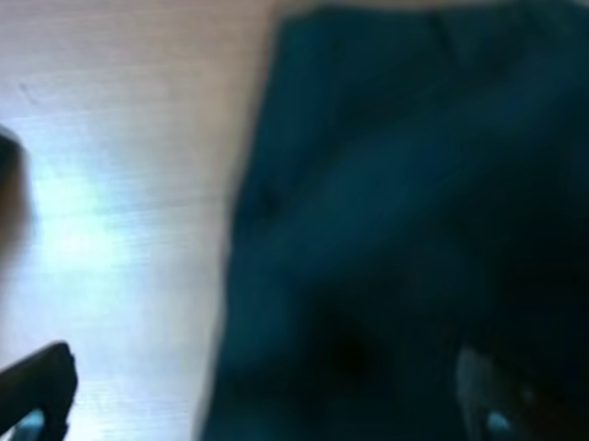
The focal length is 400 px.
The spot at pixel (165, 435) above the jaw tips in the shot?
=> no
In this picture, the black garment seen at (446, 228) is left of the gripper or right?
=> right
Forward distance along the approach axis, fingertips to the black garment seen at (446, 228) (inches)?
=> 5.9 inches
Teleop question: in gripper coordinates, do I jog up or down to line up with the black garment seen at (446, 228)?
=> down
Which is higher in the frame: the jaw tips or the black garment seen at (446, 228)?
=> the black garment seen at (446, 228)
